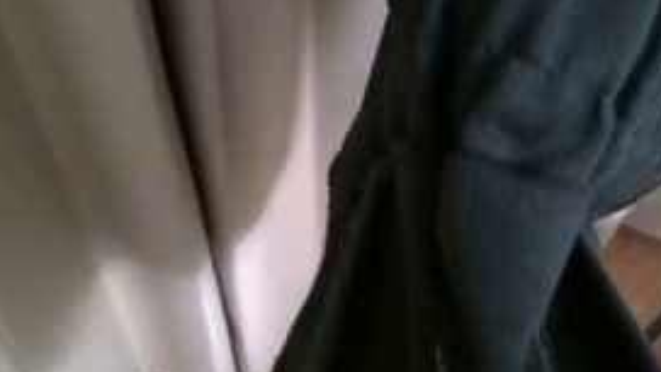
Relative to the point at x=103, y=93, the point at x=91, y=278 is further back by 27.6 centimetres.
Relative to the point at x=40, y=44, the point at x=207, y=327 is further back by 39.0 centimetres.
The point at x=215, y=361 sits 109.2 centimetres from the camera.
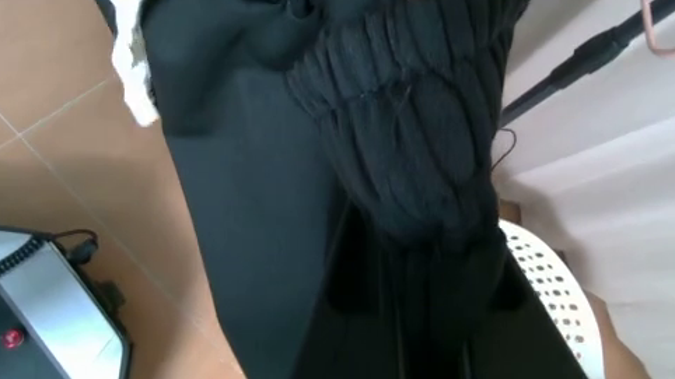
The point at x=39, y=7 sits 116.0 centimetres from the camera.
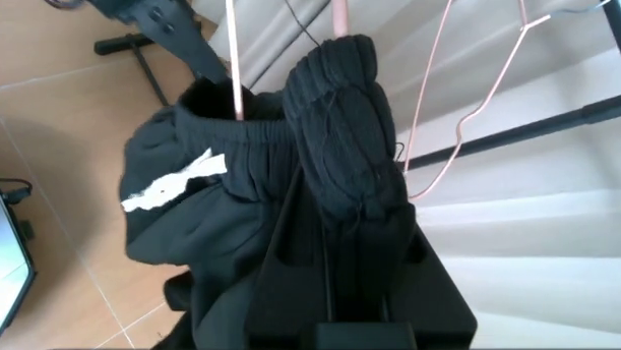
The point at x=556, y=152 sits 61.9 centimetres from the camera.
